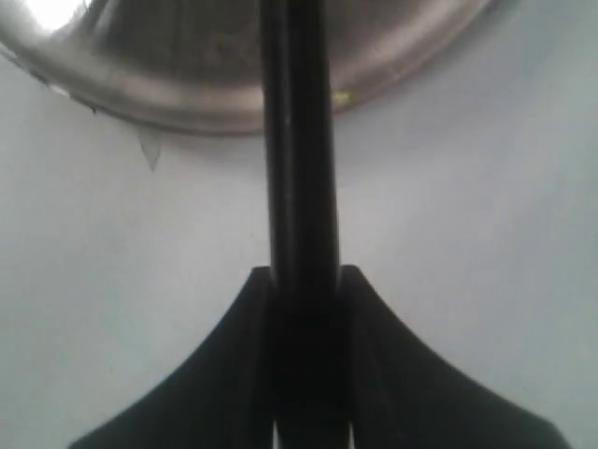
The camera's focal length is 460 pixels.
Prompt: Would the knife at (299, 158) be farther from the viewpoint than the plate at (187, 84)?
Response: Nope.

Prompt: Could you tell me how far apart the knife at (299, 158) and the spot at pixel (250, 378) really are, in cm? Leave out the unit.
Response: 4.1

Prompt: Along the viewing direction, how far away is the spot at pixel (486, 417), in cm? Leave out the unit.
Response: 6.4

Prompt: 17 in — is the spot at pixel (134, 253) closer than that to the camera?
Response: Yep.

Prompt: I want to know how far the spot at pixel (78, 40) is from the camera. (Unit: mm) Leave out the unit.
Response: 186

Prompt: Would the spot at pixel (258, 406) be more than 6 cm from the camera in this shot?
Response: Yep.

